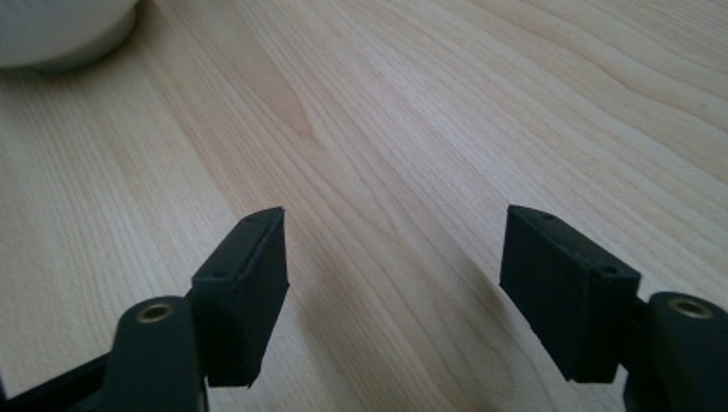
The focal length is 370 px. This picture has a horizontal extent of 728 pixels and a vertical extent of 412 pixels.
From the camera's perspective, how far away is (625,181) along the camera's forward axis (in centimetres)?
12.5

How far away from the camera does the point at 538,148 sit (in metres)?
0.132

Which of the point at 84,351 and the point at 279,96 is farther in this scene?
the point at 279,96

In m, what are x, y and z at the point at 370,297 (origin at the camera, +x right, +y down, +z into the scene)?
(0.002, 0.028, 0.114)

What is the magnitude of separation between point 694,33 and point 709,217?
0.275 ft

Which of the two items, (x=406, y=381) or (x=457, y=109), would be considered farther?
(x=457, y=109)

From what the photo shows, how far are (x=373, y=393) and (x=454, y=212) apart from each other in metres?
0.061

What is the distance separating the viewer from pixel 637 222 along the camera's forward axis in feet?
0.389

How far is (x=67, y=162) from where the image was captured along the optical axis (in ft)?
0.473

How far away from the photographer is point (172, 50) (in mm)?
167

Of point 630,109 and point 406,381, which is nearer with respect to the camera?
point 406,381

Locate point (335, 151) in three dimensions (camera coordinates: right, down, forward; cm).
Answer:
(-1.0, -2.0, 13.8)

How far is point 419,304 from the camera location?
11.2 cm

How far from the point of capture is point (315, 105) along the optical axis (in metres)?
0.148

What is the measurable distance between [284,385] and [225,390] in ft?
0.055

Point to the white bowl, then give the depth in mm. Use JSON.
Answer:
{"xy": [60, 30], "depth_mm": 133}

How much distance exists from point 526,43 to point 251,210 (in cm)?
12.9

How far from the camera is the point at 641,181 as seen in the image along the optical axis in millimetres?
124
